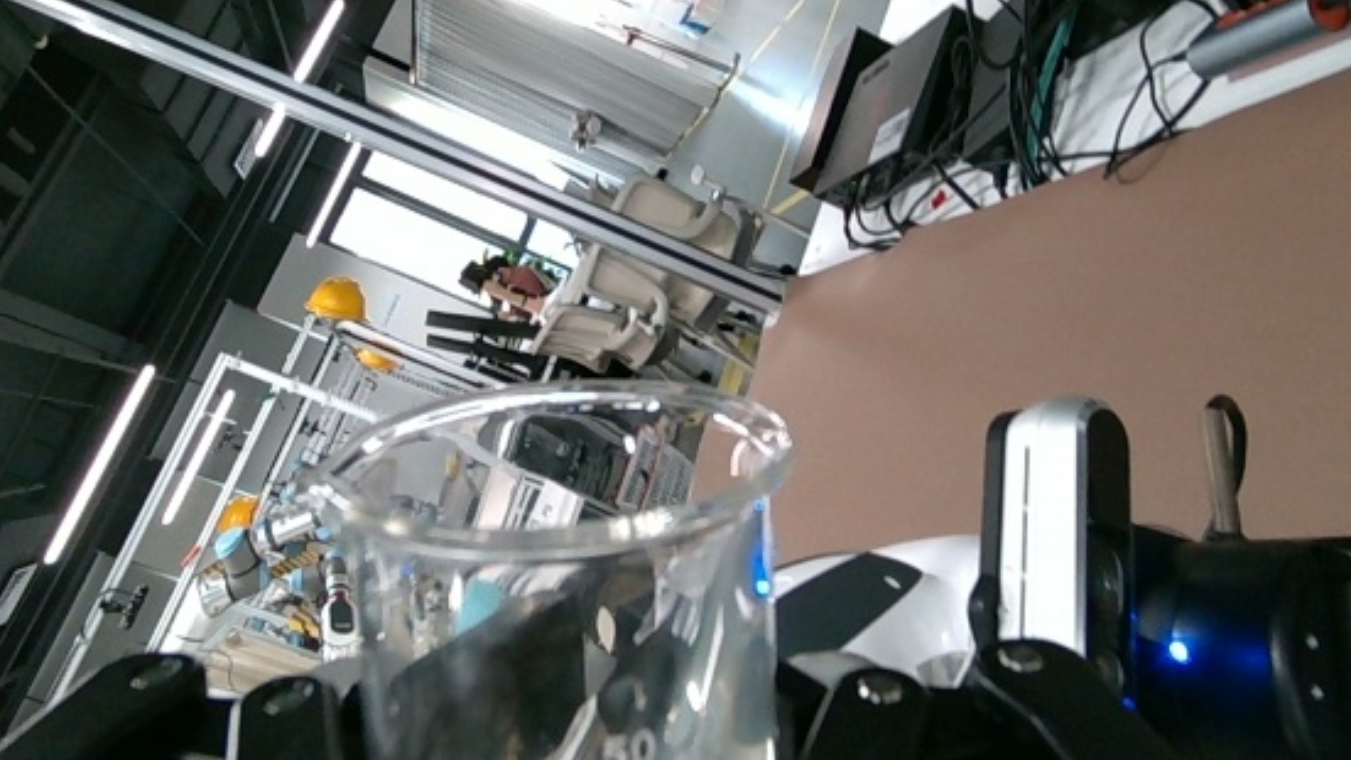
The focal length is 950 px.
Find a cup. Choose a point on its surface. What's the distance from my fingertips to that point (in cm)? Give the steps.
Where the fingertips would meet: pixel (607, 594), depth ≈ 16.4 cm
Cup: pixel (557, 552), depth ≈ 9.1 cm
Forward = object depth − fingertip depth = 9.1 − 16.4 = -7.3 cm
Right of the fingertips ≈ 0.0 cm
Down from the fingertips ≈ -3.0 cm
Straight-line distance = √(forward² + right² + down²) = √((-7.3)² + 0.0² + (-3.0)²) = 7.9 cm
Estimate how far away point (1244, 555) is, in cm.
19.6
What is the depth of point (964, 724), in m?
0.104
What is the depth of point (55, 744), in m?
0.089
